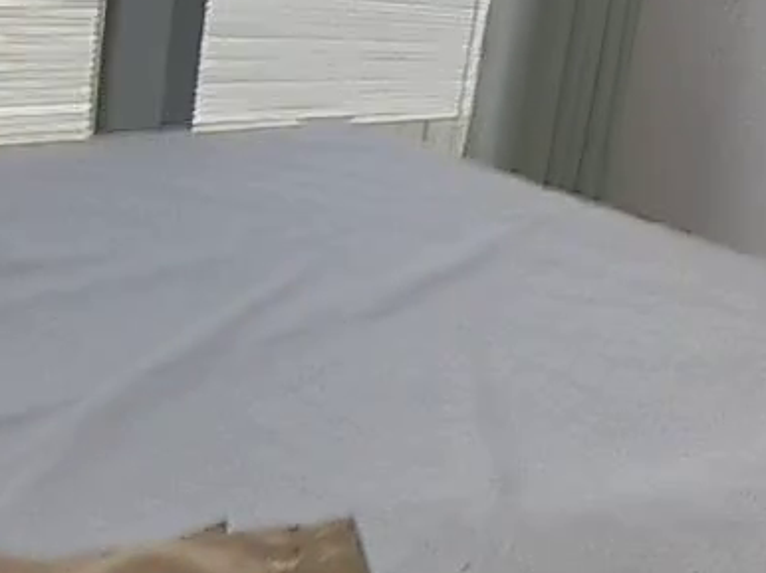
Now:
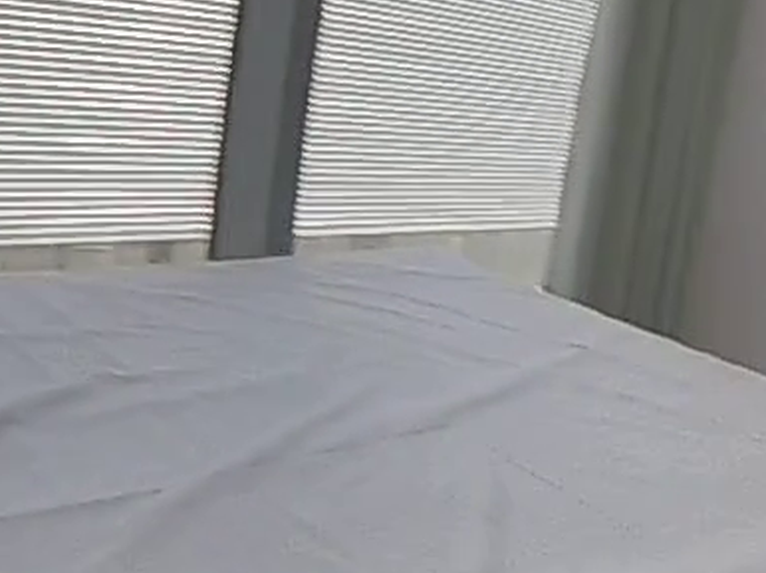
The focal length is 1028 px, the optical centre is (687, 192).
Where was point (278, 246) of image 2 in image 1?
[178, 127]
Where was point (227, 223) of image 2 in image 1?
[112, 121]
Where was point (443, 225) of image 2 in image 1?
[348, 117]
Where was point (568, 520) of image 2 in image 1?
[571, 413]
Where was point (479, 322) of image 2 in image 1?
[414, 195]
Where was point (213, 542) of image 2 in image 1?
[155, 464]
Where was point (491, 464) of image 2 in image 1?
[466, 353]
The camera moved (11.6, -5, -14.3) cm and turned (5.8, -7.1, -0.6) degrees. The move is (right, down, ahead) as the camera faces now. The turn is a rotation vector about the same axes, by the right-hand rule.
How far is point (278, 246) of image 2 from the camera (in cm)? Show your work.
In image 1: (178, 127)
Lens distortion: too large to triangulate
Depth by eye ≈ 169.9 cm
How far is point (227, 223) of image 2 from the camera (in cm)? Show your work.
In image 1: (112, 121)
Lens distortion: too large to triangulate
Depth by eye ≈ 170.2 cm
